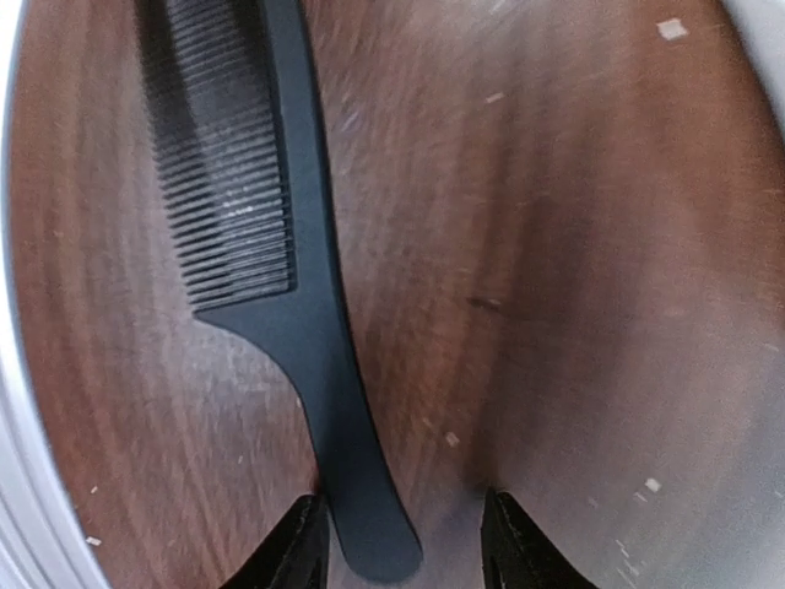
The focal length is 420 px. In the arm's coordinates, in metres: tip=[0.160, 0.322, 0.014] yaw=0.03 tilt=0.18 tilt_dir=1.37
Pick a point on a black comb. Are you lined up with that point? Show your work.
Black comb: at (229, 80)
Spot straight below the gripper: (404, 504)
Gap right in the image ≈ -0.031 m
Gap up in the image ≈ 0.099 m
Image right, in the arm's axes = (cos(yaw), sin(yaw)) = (cos(0.03), sin(0.03)) = (1.000, 0.030)
Image up, in the arm's axes = (-sin(yaw), cos(yaw)) = (-0.030, 1.000)
Move = gap right · image right + gap up · image up = -0.031 · (1.000, 0.030) + 0.099 · (-0.030, 1.000) = (-0.034, 0.098) m
Target = tip + move = (0.160, 0.322) + (-0.034, 0.098) = (0.126, 0.420) m
Distance to move = √((-0.034)² + 0.098²) = 0.104 m
Lined up (within 0.02 m)? 0.104 ≥ 0.02, so no
